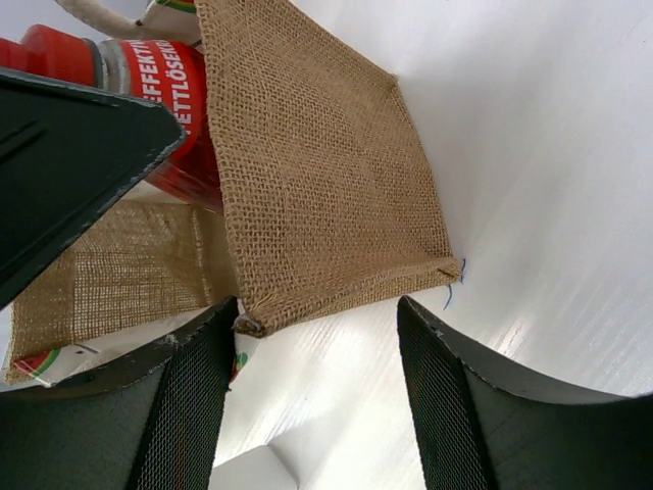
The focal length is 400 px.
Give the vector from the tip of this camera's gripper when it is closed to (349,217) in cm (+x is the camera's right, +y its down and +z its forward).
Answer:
(1.3, -3.3, 1.7)

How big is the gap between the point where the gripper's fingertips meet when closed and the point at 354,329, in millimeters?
129

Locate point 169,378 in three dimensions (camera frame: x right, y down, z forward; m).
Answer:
(-0.032, 0.026, 0.080)

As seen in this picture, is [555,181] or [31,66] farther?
[555,181]

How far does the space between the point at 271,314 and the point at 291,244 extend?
28 mm

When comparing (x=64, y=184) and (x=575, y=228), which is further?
(x=575, y=228)

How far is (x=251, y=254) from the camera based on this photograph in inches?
4.76

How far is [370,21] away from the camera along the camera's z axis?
0.271 meters

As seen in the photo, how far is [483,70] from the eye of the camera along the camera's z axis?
226 millimetres

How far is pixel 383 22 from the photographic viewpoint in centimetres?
26.5

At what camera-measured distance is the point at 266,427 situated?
1.030 feet

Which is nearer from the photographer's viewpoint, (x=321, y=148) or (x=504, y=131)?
(x=321, y=148)

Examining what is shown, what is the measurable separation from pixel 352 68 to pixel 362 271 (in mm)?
123

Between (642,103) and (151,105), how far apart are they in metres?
0.211

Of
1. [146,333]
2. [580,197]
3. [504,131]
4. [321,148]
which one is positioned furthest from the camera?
[146,333]

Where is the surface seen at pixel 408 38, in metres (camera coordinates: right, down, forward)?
(0.053, -0.134, 0.254)

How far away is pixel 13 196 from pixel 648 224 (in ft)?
0.778

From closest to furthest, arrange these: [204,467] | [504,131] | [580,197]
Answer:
[204,467] → [580,197] → [504,131]

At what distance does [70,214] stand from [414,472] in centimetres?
23.6

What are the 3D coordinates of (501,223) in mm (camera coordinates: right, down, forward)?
(96, -14, 218)

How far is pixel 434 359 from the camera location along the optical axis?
0.330ft

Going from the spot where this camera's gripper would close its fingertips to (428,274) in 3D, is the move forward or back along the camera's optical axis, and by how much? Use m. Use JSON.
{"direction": "forward", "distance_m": 0.054}

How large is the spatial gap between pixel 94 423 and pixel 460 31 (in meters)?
0.261

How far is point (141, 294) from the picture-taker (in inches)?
11.09

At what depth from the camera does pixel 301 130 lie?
160mm

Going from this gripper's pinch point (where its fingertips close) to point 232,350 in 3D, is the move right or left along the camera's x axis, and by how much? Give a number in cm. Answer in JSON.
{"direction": "left", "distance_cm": 2.8}

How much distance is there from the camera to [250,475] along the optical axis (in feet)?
0.912
